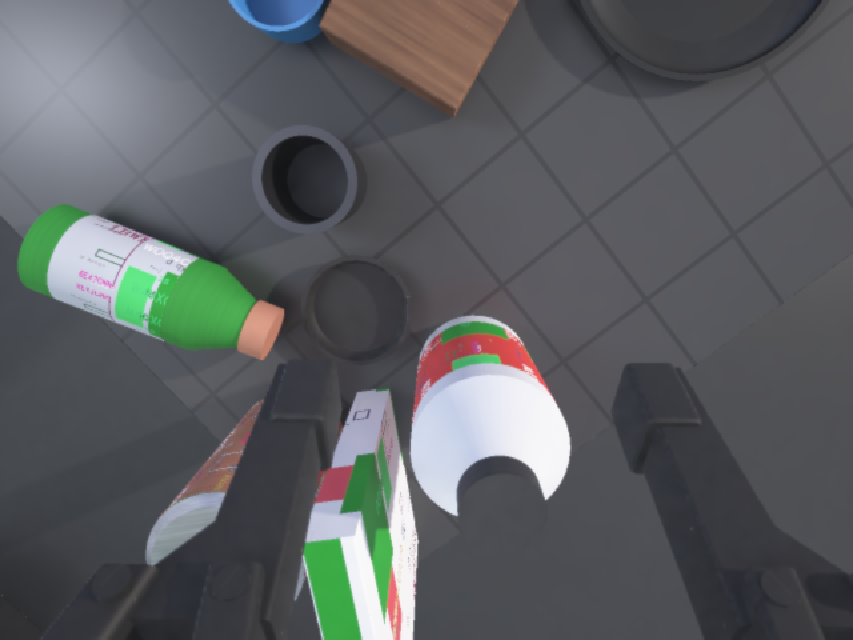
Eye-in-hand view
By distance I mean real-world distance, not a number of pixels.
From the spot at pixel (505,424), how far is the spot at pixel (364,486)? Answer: 6.4 cm
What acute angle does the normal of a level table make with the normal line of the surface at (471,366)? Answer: 90 degrees
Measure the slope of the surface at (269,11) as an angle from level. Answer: 0 degrees
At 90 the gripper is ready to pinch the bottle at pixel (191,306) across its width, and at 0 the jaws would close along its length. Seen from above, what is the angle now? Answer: 22 degrees
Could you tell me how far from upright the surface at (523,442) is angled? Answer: 33 degrees
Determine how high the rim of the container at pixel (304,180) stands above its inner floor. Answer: 4.4 cm
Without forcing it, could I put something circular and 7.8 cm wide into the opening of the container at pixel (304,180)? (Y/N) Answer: N
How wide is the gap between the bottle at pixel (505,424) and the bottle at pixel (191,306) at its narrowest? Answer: 8.1 cm
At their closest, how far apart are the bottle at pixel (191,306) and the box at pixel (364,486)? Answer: 5.5 cm
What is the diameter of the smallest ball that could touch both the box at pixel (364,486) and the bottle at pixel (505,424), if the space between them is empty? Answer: 1.8 cm
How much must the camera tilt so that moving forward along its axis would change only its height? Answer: 13 degrees
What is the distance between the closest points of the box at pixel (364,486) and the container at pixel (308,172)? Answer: 9.9 cm
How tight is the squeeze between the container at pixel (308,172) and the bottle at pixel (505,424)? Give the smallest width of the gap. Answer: 8.0 cm
